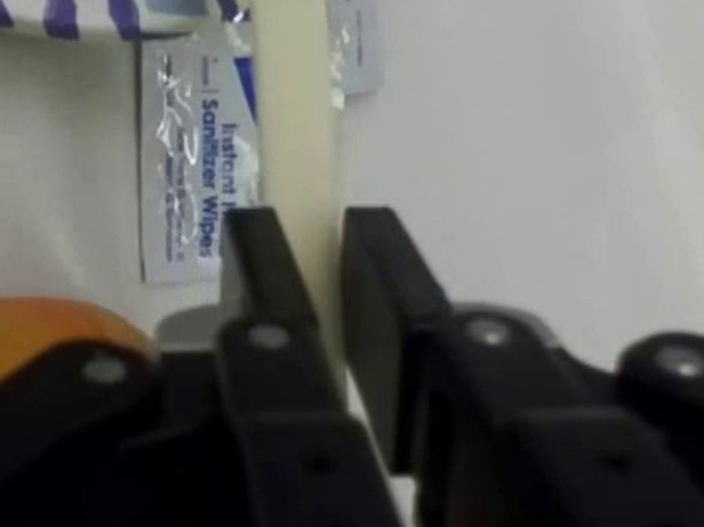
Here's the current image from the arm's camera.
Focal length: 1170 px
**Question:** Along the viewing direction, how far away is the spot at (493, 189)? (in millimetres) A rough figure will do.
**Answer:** Somewhere near 310 mm.

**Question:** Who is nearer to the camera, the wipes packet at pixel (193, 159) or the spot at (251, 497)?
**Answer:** It looks like the spot at (251, 497) is nearer.

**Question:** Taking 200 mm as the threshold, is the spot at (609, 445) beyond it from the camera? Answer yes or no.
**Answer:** No

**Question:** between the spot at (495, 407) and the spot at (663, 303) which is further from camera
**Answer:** The spot at (663, 303), by depth.

